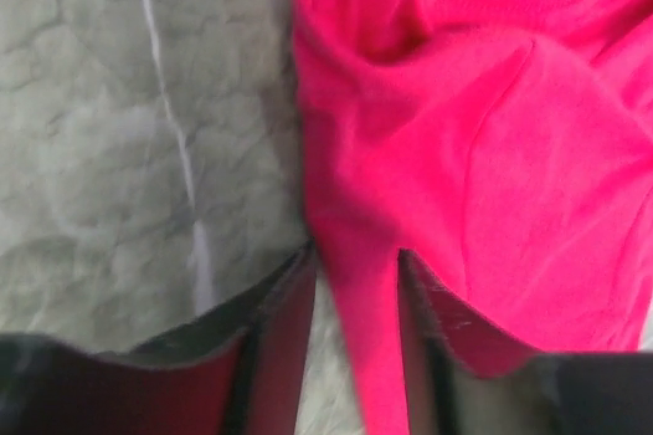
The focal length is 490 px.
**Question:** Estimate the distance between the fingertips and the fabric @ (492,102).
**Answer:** 7.0 centimetres

